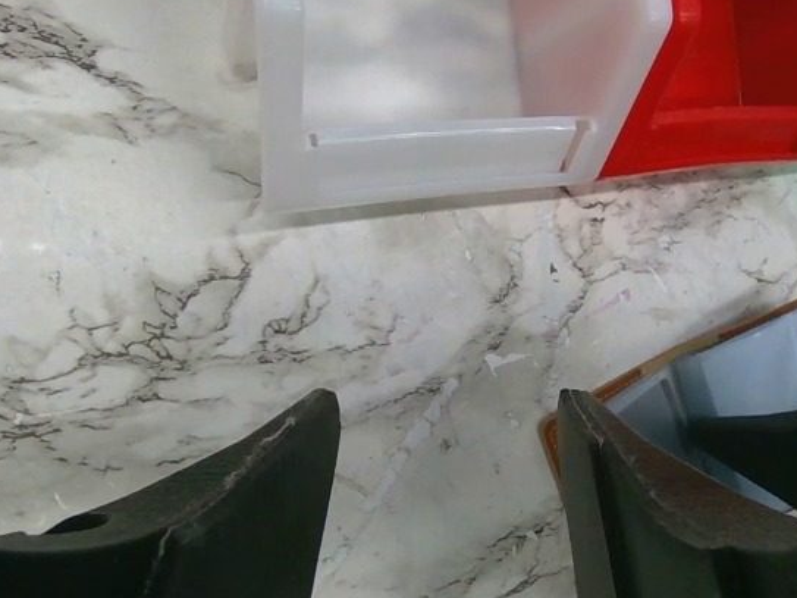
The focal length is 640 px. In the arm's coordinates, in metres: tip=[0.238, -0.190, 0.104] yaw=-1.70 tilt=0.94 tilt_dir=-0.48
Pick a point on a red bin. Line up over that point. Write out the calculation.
Red bin: pixel (788, 35)
Where the gripper would land: (351, 374)
Gap right in the picture ≈ 0.185 m
Gap up in the picture ≈ 0.144 m
Picture right, in the arm's axes = (cos(yaw), sin(yaw)) = (cos(-1.70), sin(-1.70)) = (-0.129, -0.992)
Picture up, in the arm's axes = (-sin(yaw), cos(yaw)) = (0.992, -0.129)
Move = gap right × picture right + gap up × picture up = 0.185 × (-0.129, -0.992) + 0.144 × (0.992, -0.129) = (0.119, -0.202) m
Target = tip + move = (0.238, -0.190) + (0.119, -0.202) = (0.357, -0.392) m
Length of the move = √(0.119² + (-0.202)²) = 0.234 m
Lined up before the move (within 0.02 m)? 0.234 ≥ 0.02, so no
